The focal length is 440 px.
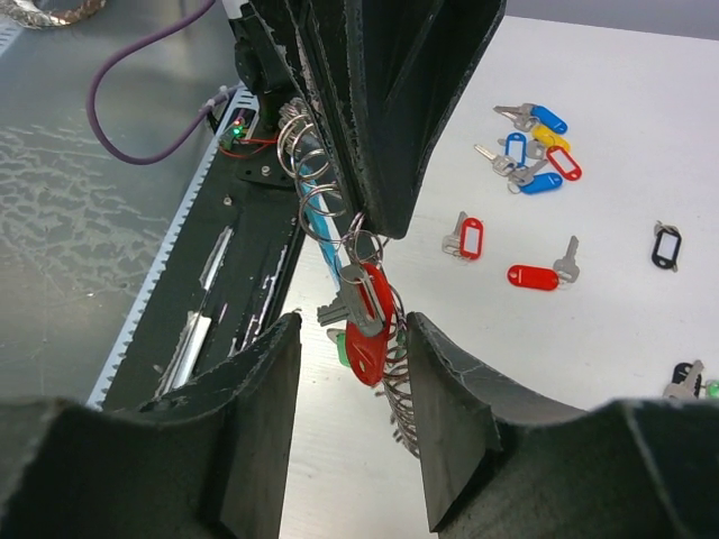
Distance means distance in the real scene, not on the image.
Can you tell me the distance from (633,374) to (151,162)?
1.648 feet

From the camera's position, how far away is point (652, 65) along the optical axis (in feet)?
1.811

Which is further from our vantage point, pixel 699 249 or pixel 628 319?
pixel 699 249

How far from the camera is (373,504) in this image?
0.342 meters

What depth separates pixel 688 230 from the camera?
44.5 centimetres

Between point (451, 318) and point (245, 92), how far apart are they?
37.6 cm

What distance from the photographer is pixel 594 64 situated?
1.820ft

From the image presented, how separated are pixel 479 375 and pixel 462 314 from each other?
32.8 centimetres

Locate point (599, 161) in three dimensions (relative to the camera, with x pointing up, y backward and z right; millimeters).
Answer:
(123, -487, 269)

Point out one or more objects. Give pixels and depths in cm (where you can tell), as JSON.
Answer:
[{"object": "red-tagged key", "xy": [365, 320], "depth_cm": 14.6}, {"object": "green-tagged key", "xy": [340, 348]}, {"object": "desk", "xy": [629, 337], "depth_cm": 39.7}]

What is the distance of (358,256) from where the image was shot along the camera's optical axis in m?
0.137

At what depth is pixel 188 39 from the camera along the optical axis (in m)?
0.591

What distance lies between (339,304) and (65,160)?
49.9 centimetres

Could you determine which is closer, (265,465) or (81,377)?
(265,465)

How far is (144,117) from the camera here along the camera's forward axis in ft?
1.732

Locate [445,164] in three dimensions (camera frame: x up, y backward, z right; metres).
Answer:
(0.119, -0.489, 0.096)

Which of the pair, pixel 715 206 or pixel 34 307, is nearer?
pixel 34 307

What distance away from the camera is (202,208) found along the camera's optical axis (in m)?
0.464
